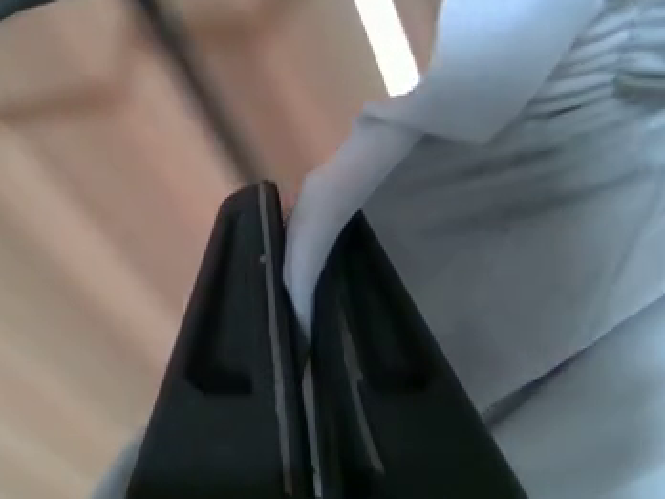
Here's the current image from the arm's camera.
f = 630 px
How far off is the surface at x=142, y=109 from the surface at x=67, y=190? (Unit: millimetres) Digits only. 122
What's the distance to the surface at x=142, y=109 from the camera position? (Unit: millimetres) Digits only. 680
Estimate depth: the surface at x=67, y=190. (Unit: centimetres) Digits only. 65.5
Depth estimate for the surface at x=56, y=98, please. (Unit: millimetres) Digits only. 611
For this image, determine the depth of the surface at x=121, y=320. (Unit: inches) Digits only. 34.5
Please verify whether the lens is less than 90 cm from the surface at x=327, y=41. yes
